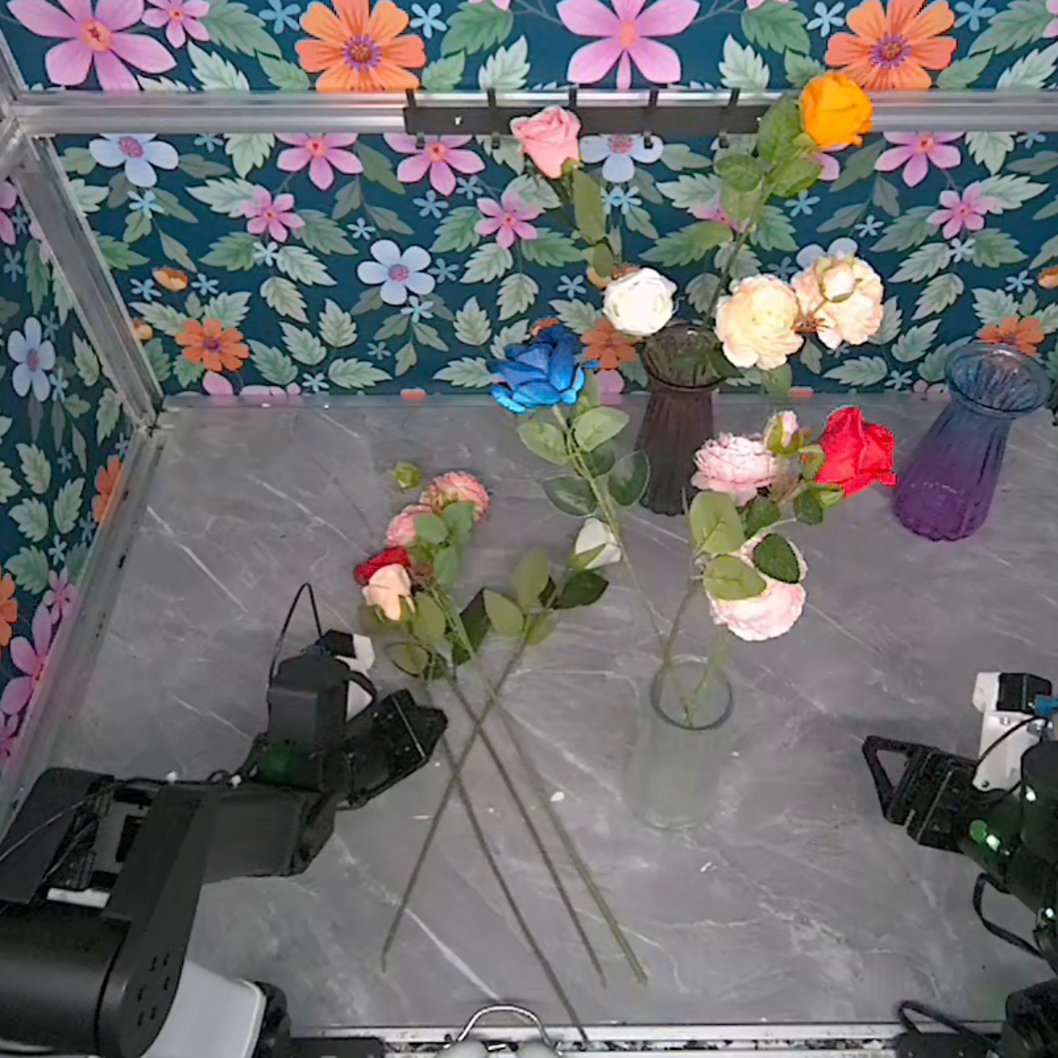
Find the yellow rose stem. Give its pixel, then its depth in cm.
(834, 108), 86.1 cm
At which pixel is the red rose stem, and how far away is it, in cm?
(857, 453), 59.5 cm
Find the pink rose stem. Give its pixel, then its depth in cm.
(548, 137), 84.5 cm
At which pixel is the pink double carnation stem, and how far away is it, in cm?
(752, 577), 64.0 cm
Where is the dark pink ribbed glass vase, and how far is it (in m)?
(677, 365), 0.930 m
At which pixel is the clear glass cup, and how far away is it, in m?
(689, 708), 0.792 m
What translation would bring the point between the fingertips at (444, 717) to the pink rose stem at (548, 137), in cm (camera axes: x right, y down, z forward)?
10.2, -53.0, -9.3
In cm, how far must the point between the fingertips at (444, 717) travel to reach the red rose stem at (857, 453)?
51.4
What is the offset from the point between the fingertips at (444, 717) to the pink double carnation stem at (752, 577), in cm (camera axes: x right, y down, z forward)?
24.0, -16.3, -29.9
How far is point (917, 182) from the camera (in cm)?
102.3
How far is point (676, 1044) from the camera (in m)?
0.78
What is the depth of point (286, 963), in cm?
81.8
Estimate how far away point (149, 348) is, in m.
1.19
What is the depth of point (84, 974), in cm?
43.8
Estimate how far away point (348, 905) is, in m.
0.85
